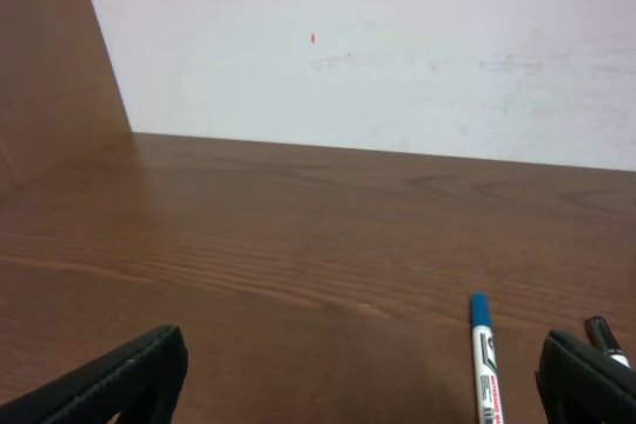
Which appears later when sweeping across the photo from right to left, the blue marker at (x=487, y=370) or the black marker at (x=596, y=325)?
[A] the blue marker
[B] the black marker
[A] the blue marker

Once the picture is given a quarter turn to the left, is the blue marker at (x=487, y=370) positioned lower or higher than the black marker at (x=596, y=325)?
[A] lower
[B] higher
[A] lower

